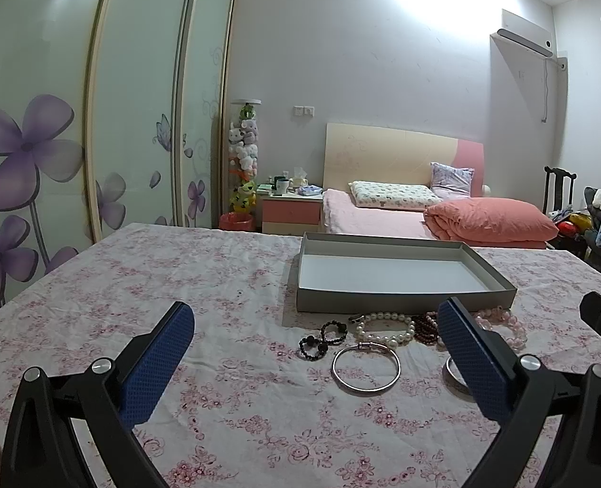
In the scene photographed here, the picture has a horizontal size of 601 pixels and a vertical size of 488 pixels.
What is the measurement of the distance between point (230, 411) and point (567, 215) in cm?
282.0

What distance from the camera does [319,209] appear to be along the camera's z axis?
2.17 meters

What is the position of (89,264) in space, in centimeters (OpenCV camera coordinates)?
(-36.8, 4.5, 41.5)

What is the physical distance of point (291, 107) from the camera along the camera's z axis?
2232mm

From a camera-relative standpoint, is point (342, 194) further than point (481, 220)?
Yes

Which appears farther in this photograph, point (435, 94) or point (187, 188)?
point (435, 94)

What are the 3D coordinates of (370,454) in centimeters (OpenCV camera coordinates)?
(5.1, 16.5, 18.0)

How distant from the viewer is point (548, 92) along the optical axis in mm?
1996

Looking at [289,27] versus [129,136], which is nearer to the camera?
[129,136]

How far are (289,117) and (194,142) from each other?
86.9cm

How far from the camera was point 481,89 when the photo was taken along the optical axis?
6.830 ft

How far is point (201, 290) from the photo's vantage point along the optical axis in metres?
0.40

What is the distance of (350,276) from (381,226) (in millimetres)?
1266

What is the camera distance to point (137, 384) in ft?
0.23

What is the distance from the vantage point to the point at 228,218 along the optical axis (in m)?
2.20

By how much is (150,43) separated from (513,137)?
10.181ft

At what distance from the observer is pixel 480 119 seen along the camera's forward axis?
2.18 meters
